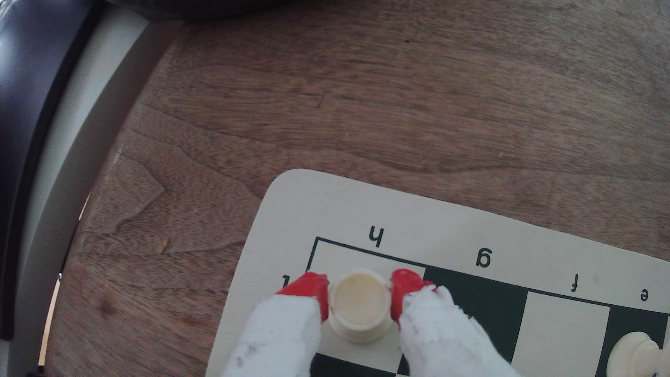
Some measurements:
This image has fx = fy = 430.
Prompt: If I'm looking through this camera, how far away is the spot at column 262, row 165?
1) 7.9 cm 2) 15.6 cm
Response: 2

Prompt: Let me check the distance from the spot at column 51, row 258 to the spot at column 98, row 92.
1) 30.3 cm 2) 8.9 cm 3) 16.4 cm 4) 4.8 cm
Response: 2

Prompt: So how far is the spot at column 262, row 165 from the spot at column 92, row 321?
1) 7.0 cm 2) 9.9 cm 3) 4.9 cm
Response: 2

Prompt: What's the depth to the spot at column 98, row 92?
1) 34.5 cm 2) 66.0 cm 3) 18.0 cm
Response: 3

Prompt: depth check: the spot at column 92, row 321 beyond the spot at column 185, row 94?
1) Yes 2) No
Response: 2

